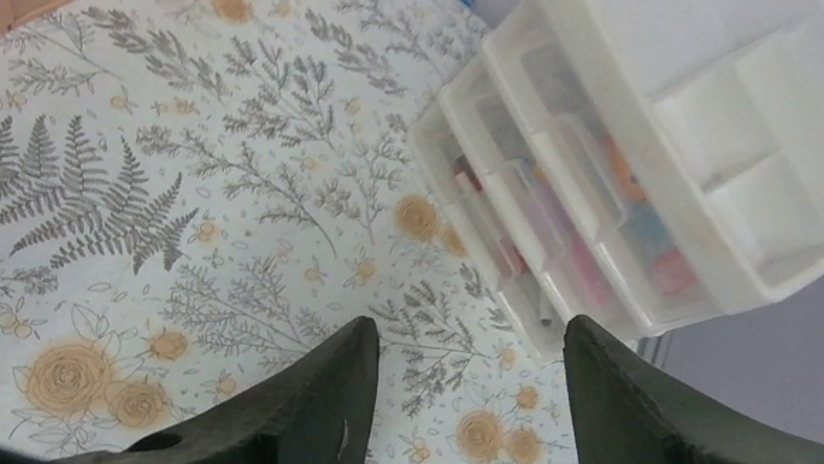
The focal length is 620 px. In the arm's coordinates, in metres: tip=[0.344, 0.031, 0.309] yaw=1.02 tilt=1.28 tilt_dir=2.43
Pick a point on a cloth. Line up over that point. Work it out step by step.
Cloth: at (148, 200)
Spot straight below the gripper: (255, 430)
Gap right in the image ≈ -0.089 m
Gap up in the image ≈ 0.145 m
Image right, in the arm's axes = (cos(yaw), sin(yaw)) = (cos(1.02), sin(1.02)) = (0.523, 0.852)
Image up, in the arm's axes = (-sin(yaw), cos(yaw)) = (-0.852, 0.523)
Move = gap right * image right + gap up * image up = -0.089 * (0.523, 0.852) + 0.145 * (-0.852, 0.523) = (-0.170, 0.000) m
Goal = tip + move = (0.344, 0.031) + (-0.170, 0.000) = (0.174, 0.031) m
Length of the move = sqrt((-0.170)^2 + 0.000^2) = 0.170 m
Lined up to begin with (within 0.02 m)? 0.170 >= 0.02, so no
